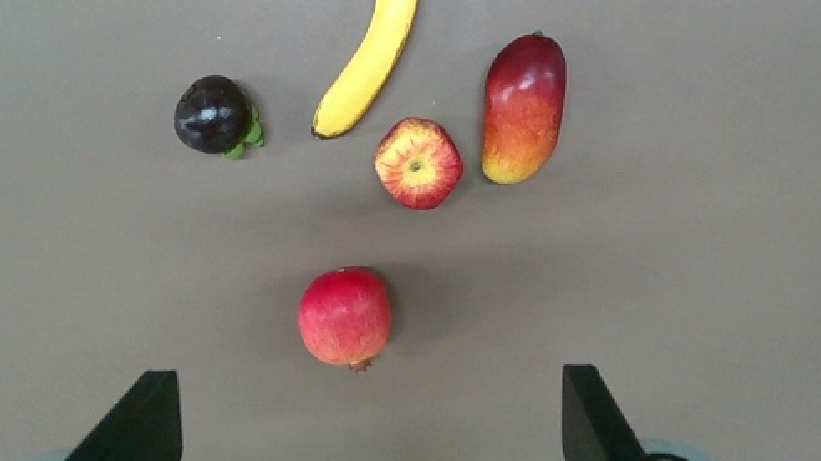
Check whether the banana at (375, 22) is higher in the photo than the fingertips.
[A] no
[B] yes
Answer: [B] yes
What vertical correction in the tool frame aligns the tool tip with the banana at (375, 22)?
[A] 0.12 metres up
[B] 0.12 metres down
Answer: [A] 0.12 metres up
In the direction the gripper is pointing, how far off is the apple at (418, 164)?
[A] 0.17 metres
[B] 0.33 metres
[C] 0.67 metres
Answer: [B] 0.33 metres
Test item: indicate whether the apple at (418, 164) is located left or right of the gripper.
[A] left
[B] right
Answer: [B] right
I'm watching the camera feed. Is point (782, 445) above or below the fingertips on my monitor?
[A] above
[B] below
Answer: [B] below
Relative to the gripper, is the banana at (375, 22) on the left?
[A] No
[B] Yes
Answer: [B] Yes
